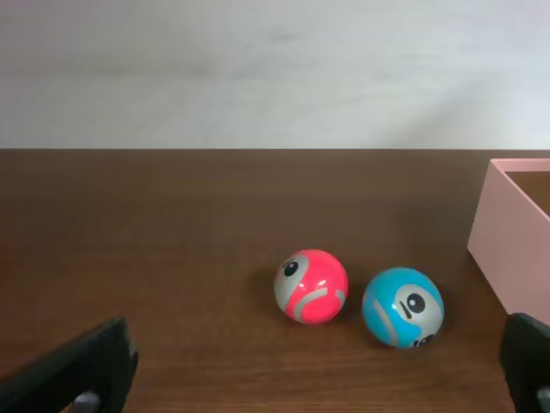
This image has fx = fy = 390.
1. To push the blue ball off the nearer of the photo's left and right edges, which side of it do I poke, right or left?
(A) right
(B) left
(B) left
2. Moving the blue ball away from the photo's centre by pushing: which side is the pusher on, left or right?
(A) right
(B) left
(B) left
